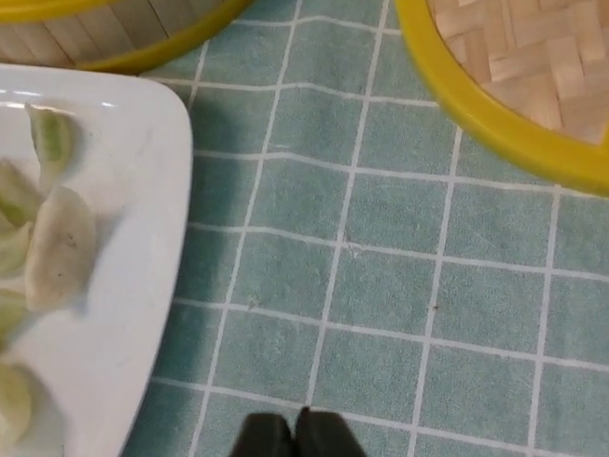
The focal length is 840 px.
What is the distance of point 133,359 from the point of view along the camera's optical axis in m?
0.389

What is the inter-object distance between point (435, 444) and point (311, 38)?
218 mm

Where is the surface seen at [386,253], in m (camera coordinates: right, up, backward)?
(0.039, -0.012, -0.401)

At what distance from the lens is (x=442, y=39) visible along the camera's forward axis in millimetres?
420

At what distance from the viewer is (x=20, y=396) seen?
390 mm

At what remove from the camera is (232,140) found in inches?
17.24

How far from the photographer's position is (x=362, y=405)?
1.233 ft

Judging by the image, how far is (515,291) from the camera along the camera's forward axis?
0.384 m

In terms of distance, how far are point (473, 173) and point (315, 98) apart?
0.090 m

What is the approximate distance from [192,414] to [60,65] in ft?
0.669

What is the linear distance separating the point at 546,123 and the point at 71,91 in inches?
9.55

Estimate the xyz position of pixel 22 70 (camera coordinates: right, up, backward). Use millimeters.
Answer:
(-152, 86, -455)

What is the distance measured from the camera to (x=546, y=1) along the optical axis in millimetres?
406

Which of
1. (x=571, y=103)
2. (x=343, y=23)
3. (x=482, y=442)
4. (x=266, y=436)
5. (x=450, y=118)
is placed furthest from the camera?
(x=343, y=23)

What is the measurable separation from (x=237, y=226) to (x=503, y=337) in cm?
13.7

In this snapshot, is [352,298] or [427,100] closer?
[352,298]

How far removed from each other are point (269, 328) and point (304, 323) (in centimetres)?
1.7

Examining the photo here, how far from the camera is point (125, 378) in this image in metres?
0.388

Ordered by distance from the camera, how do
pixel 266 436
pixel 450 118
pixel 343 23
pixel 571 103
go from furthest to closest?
1. pixel 343 23
2. pixel 450 118
3. pixel 571 103
4. pixel 266 436

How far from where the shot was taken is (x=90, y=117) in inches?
17.71

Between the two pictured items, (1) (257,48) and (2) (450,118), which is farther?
(1) (257,48)

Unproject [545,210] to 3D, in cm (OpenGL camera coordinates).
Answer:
(11.0, 0.8, -39.5)

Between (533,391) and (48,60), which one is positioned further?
(48,60)
